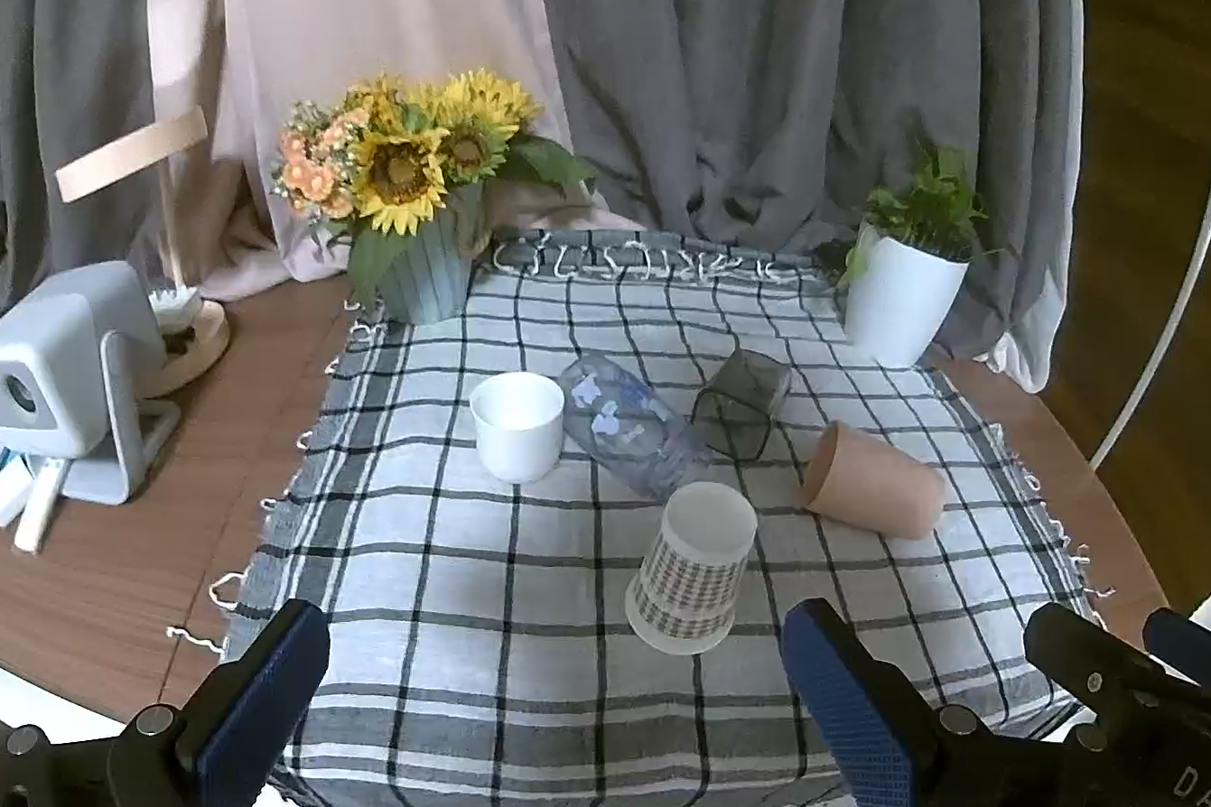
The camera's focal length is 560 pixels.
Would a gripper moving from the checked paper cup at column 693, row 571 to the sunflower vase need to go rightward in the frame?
no
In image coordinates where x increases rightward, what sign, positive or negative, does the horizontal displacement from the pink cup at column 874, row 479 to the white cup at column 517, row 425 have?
negative
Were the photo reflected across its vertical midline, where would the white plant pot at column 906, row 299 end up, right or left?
left
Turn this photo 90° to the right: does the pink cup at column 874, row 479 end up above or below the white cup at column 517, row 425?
below
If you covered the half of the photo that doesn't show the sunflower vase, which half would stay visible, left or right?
left
